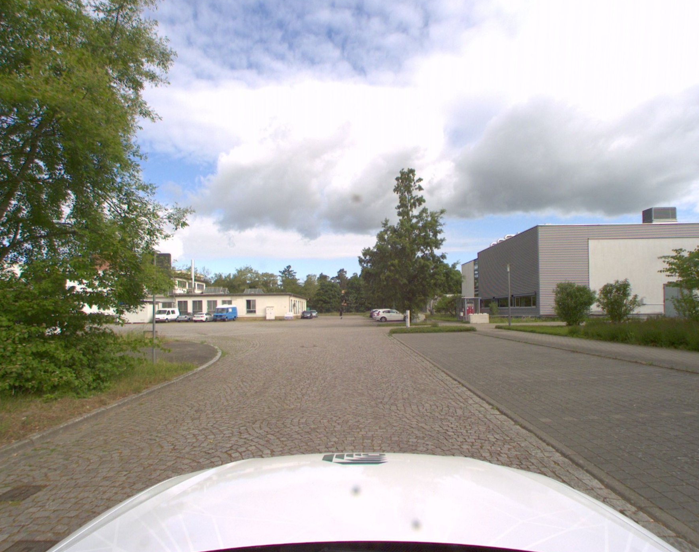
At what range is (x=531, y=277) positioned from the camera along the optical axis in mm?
36826

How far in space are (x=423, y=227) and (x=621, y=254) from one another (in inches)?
734

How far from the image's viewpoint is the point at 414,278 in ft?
108

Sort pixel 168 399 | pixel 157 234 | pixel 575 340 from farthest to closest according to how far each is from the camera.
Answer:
pixel 575 340 → pixel 168 399 → pixel 157 234

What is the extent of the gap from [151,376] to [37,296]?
10.6 feet

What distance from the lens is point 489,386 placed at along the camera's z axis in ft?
23.4

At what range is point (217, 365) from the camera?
1107cm

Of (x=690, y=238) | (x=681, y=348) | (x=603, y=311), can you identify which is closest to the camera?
(x=681, y=348)

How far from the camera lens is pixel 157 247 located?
6543 millimetres

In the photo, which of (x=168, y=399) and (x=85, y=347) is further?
(x=85, y=347)

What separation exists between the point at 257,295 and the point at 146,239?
56.8 meters

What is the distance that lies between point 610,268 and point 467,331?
21.0m

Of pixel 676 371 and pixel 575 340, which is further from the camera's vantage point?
pixel 575 340

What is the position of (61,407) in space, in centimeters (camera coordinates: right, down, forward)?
(-431, 195, 565)

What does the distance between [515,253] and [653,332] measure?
95.8 feet

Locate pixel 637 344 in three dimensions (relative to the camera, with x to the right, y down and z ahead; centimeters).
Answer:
(970, 229, 1279)

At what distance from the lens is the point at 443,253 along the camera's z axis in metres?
34.7

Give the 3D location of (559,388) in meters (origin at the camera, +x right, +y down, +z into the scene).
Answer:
(3.75, 1.98, 6.74)

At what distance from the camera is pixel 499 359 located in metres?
10.6

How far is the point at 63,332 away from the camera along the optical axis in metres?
7.07

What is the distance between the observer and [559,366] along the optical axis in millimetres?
8997

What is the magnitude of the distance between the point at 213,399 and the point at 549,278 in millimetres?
35043

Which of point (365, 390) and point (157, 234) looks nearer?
point (157, 234)
